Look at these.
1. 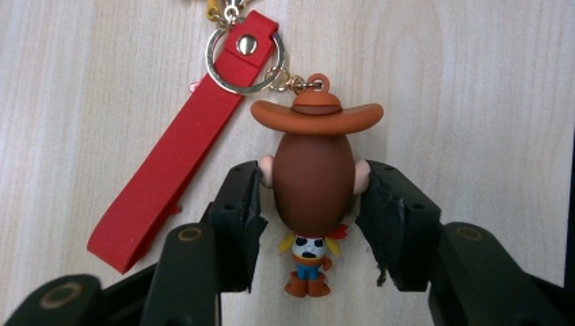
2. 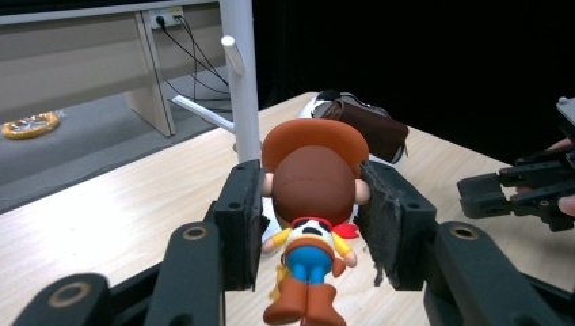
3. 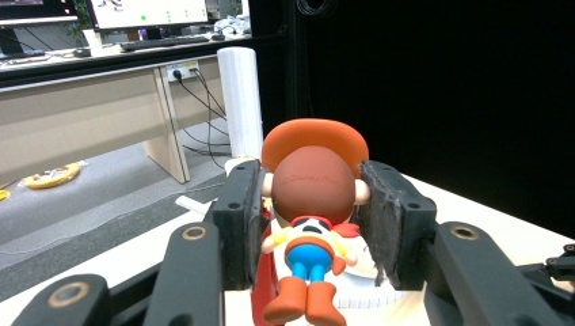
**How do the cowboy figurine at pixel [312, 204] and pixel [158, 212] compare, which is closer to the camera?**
the cowboy figurine at pixel [312, 204]

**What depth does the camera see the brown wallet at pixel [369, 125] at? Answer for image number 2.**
316 mm

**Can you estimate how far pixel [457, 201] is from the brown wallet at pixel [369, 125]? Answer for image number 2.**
166 mm

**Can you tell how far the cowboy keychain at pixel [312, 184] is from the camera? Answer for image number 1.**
80 mm

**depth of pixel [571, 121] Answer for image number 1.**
108 mm

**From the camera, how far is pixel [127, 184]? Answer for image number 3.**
1767 mm

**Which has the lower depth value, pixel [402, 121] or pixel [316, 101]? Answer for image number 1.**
pixel [316, 101]

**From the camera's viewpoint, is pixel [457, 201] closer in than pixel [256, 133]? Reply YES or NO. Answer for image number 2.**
NO

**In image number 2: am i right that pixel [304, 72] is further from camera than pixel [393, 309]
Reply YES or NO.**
YES

